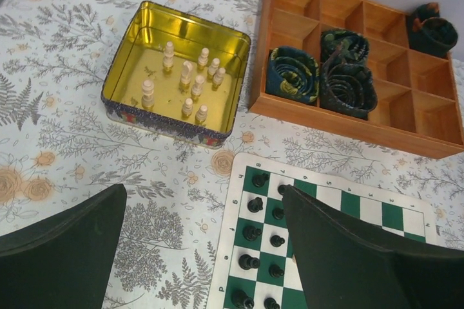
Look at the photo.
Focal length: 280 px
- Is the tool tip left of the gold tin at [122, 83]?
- no
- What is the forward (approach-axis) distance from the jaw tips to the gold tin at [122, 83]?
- 253 mm
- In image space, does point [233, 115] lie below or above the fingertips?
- above
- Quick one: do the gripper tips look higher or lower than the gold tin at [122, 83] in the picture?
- lower
